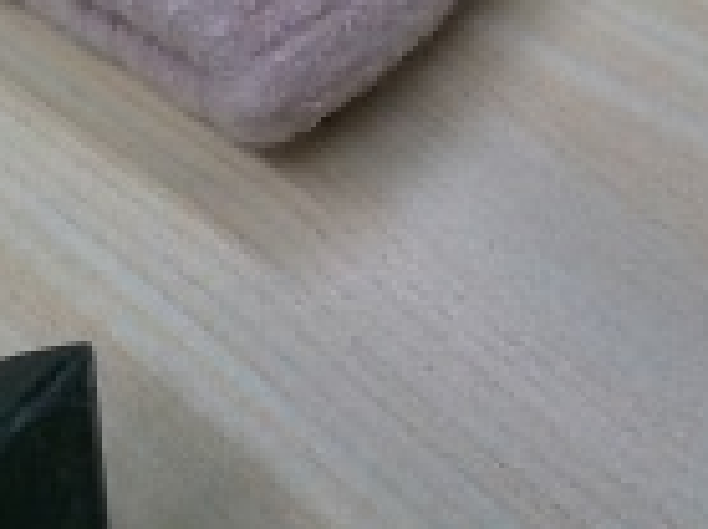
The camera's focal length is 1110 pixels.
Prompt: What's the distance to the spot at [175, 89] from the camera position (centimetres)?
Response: Estimated at 12.3 cm.

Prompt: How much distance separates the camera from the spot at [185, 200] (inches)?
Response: Close to 4.9 in.

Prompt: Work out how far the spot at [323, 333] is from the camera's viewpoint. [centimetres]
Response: 11.3 cm from the camera.

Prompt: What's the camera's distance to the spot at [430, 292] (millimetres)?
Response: I'd estimate 114 mm.

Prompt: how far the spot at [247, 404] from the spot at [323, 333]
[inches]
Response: Around 0.4 in.

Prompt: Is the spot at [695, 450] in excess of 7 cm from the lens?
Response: yes

